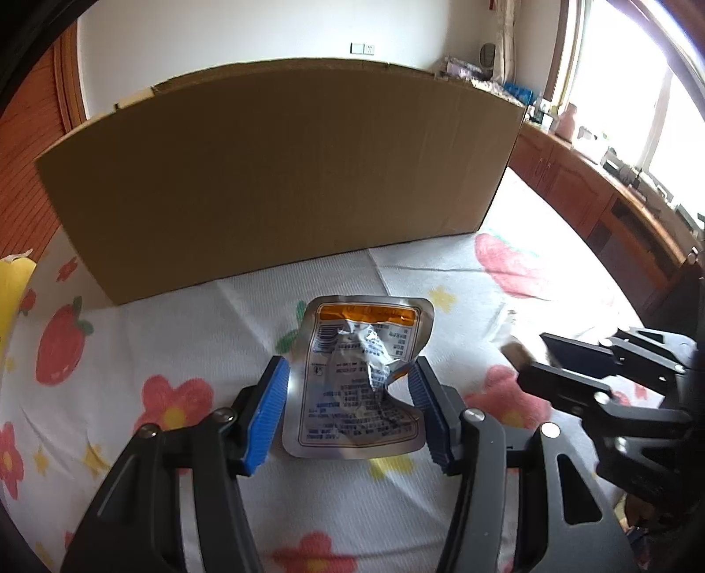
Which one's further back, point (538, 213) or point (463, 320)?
point (538, 213)

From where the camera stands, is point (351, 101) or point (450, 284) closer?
point (351, 101)

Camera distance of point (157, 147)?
84 mm

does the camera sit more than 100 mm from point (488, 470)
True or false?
false

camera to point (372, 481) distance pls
98 mm

